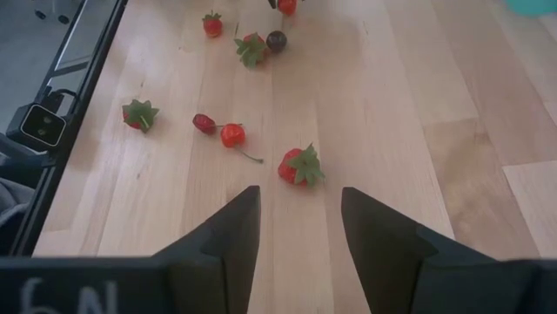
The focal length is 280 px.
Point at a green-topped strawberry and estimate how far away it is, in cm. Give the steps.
Position in the image: (137, 112)
Edge pixels: (132, 127), (142, 103)
Apparent size = √((142 − 132)² + (127 − 103)²) = 26 px
True size ≈ 3.1 cm
Distance = focal length × true size ÷ apparent size = 280 × 3.1 ÷ 26 = 33.4 cm
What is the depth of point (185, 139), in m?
0.321
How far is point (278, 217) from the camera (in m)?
0.249
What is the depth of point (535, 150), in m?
0.218
